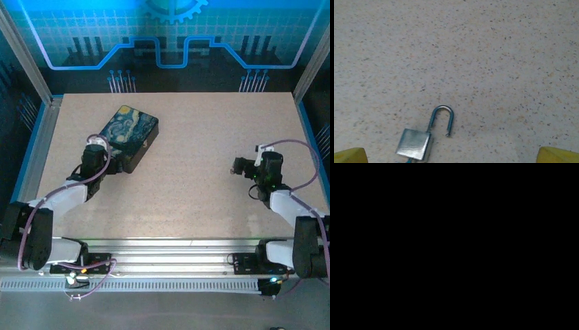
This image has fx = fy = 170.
Need the left-right offset of the padlock at (413, 144) wrt the fingertips. Just about 1.4 in to the left.
Estimate depth: the padlock at (413, 144). Maybe 6.4 in.
